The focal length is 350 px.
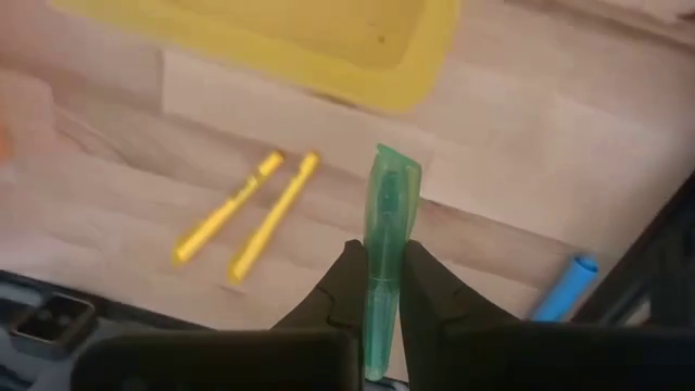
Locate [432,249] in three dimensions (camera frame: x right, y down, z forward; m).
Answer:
(0.069, 0.039, 0.275)

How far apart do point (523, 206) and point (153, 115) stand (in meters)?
0.272

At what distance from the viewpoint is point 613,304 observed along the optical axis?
10.41 inches

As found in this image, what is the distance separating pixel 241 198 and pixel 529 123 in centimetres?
20.6

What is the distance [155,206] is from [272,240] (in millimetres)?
97

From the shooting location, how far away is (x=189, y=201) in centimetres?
27.6

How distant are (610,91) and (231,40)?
0.776 ft

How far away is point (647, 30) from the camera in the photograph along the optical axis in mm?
198

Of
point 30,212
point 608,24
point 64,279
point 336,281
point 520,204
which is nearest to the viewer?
point 336,281

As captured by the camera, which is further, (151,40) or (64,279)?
(64,279)

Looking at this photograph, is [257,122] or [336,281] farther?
[257,122]

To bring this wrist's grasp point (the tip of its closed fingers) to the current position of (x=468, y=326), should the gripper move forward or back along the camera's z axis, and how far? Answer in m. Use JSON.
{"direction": "back", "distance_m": 0.050}

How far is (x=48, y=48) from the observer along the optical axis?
23.3 centimetres

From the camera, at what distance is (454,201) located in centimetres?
25.5

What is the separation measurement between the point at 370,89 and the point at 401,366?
0.261 m

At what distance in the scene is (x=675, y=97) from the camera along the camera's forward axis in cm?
21.1

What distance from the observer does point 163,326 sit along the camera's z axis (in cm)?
33.8

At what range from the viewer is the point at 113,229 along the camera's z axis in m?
0.296

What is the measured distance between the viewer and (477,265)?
27.7 cm

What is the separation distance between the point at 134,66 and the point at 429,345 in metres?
0.255

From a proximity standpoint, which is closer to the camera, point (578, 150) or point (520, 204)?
point (578, 150)

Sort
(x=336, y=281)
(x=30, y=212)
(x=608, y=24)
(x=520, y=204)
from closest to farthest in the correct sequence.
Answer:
(x=336, y=281)
(x=608, y=24)
(x=520, y=204)
(x=30, y=212)

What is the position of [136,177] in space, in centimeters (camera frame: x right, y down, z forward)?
(-16.1, -1.7, 27.0)

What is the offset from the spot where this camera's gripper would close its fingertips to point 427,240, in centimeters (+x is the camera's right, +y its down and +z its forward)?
(5.4, 1.4, 16.2)

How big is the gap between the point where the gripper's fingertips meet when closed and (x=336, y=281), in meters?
0.035

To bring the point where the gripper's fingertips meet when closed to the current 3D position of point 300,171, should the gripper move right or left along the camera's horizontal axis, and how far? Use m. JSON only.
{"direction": "left", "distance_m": 0.041}

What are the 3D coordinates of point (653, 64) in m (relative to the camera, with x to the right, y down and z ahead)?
(0.182, -0.079, 0.205)
